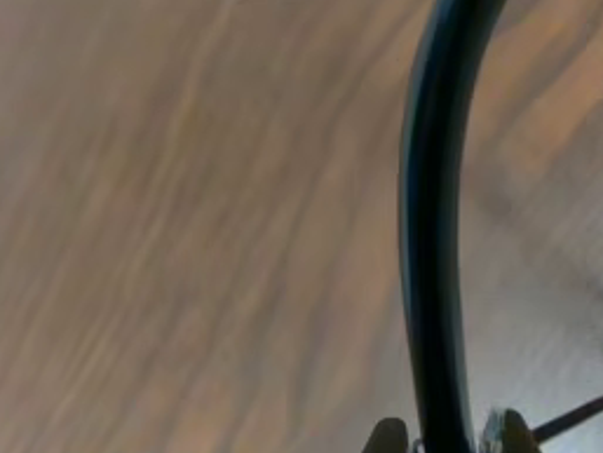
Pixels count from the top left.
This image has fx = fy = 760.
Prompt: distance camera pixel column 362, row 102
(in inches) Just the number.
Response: 10.5

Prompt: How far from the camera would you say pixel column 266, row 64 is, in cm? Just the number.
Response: 27.7

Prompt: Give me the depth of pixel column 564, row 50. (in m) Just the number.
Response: 0.241

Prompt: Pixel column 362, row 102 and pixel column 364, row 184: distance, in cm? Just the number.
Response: 2.9

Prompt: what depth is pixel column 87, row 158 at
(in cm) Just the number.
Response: 30.8

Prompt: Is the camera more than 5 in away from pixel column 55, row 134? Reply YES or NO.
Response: YES

